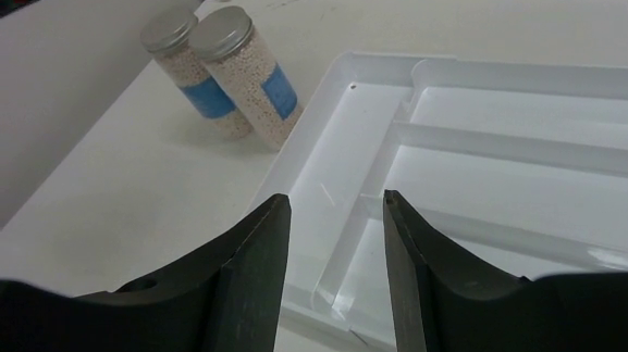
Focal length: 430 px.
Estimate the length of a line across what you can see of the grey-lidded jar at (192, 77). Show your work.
Actual span ≈ 13.4 cm
Edges: (161, 14), (218, 128)
Apparent span = √((218 − 161)² + (128 − 14)²) = 127 px
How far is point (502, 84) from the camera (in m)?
0.411
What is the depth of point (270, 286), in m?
0.110
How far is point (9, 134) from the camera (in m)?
0.605
